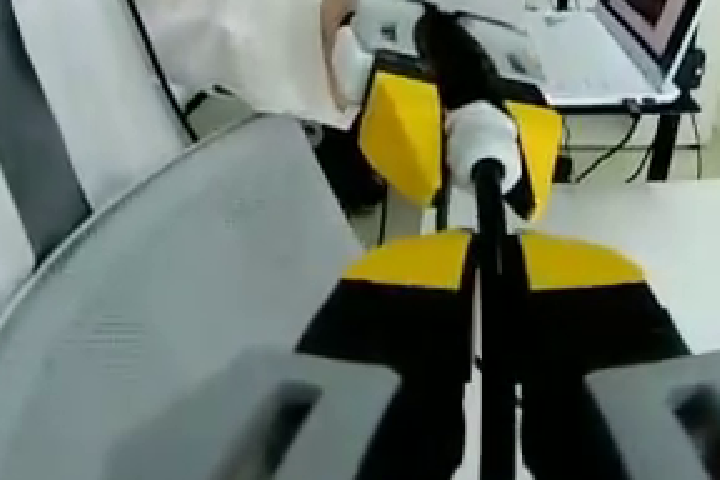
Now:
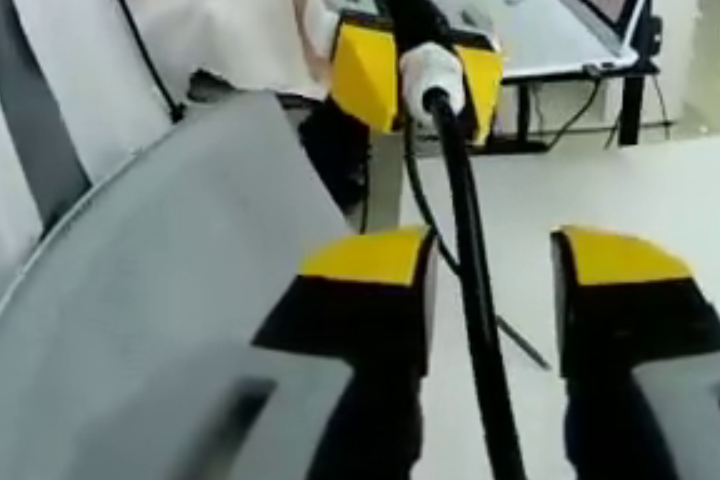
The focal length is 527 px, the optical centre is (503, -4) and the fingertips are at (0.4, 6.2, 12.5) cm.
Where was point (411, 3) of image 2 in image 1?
[455, 43]
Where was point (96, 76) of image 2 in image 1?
[100, 92]
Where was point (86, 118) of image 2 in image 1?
[88, 139]
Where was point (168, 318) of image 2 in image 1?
[175, 350]
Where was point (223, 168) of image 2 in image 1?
[238, 194]
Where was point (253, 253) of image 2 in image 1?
[266, 286]
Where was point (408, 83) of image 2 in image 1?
[455, 148]
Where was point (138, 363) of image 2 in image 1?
[144, 392]
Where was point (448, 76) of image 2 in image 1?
[503, 143]
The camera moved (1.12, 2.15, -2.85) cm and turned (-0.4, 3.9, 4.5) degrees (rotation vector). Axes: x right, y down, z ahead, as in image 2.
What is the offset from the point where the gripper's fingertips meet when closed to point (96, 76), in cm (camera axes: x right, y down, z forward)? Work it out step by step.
In image 1: (100, 92)
Lens distortion: too large to triangulate
Estimated depth: about 23.9 cm
Right of the camera: about -23.9 cm
Down from the camera: about 4.7 cm
From the fingertips = (right, down, depth) - fingertips = (-23.9, 4.7, 23.9) - (0.4, 6.2, 12.5) = (-24.3, -1.5, 11.4) cm
Between the fingers? no
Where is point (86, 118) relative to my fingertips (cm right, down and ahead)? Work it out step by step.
In image 1: (88, 139)
Lens distortion: too large to triangulate
Estimated depth: about 22.2 cm
Right of the camera: about -23.5 cm
Down from the camera: about 6.9 cm
From the fingertips = (right, down, depth) - fingertips = (-23.5, 6.9, 22.2) - (0.4, 6.2, 12.5) = (-23.9, 0.7, 9.7) cm
Between the fingers? no
